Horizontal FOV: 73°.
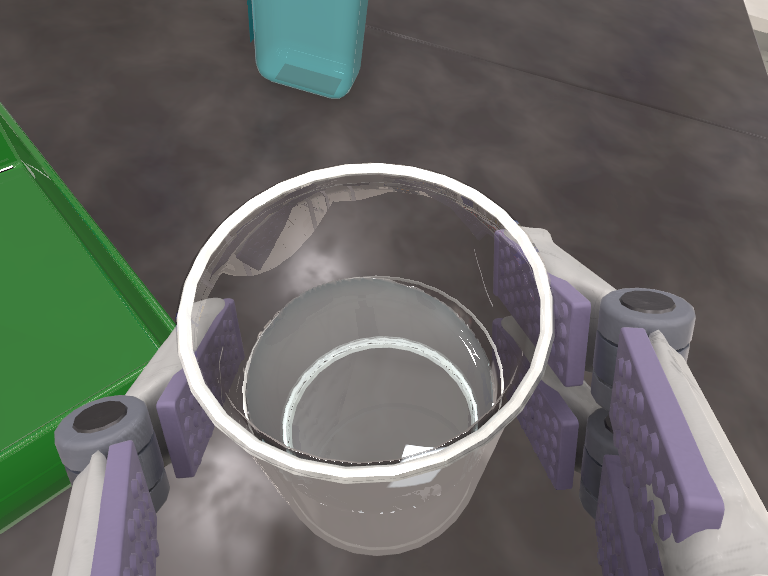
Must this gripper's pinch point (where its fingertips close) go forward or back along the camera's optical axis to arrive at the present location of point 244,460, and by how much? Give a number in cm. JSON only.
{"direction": "forward", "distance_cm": 11.1}

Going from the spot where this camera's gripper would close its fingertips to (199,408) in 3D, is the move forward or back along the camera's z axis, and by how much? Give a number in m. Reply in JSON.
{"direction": "back", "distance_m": 0.022}

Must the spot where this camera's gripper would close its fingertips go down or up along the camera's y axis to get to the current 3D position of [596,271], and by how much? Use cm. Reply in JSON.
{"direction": "up", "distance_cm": 2.4}

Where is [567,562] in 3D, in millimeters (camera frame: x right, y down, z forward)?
(84, 125, 236)

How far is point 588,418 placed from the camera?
103mm

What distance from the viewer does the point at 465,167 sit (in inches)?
14.82

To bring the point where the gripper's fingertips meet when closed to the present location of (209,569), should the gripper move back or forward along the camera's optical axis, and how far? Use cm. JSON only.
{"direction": "forward", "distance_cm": 8.5}

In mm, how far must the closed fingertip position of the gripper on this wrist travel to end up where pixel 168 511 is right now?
155

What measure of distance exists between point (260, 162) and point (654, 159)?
0.306m

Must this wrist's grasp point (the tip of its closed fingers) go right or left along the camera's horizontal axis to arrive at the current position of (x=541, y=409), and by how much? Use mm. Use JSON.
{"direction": "right", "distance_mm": 38}

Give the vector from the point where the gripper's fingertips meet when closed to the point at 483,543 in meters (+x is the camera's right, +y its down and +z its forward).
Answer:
(0.049, 0.102, 0.106)

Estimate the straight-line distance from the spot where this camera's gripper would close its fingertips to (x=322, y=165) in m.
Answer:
0.250

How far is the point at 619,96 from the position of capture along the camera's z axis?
45.8cm

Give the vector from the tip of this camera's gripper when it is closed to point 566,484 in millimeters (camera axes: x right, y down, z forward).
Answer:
(42, 28, -20)

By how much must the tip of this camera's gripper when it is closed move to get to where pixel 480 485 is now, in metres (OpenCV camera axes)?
(0.050, 0.081, 0.120)

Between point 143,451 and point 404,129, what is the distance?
1.113 feet

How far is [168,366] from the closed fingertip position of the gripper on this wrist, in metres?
0.047

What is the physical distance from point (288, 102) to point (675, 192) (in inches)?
11.83

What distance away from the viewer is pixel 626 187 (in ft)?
1.279

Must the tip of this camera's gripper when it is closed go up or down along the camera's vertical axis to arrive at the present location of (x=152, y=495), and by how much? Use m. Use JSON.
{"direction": "down", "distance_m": 0.024}
